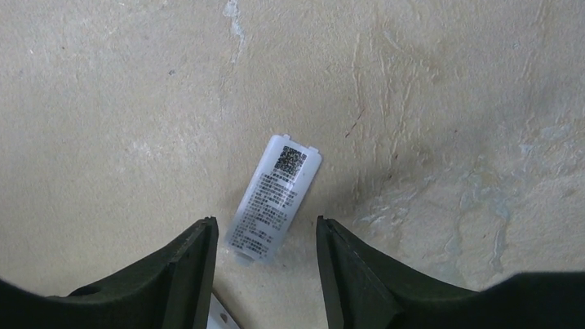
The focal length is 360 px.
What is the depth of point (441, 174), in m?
0.15
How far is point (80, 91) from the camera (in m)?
0.16
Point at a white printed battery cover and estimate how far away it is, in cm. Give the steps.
Pixel: (290, 161)
Edges: (247, 190), (294, 214)
Size in the image = √((294 - 247)² + (214 - 190)²) = 53 px
Physical size ≈ 2.3 cm
Depth = focal length · physical size / size in the image = 360 · 2.3 / 53 = 15.6 cm
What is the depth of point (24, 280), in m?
0.19
